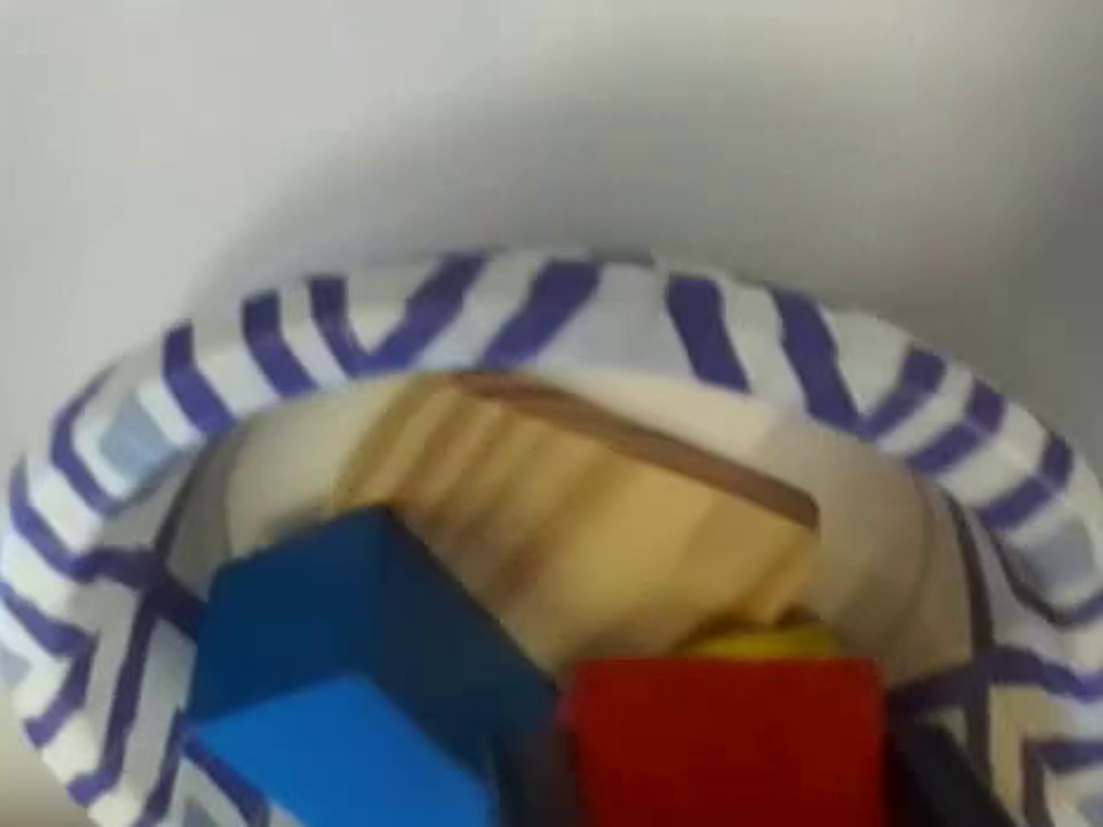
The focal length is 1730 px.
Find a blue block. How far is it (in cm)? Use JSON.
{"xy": [359, 693], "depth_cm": 20.6}
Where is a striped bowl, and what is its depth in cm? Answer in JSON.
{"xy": [109, 547], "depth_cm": 20.8}
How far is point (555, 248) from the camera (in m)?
0.207
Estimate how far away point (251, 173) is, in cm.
20.4
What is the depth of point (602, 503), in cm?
22.7
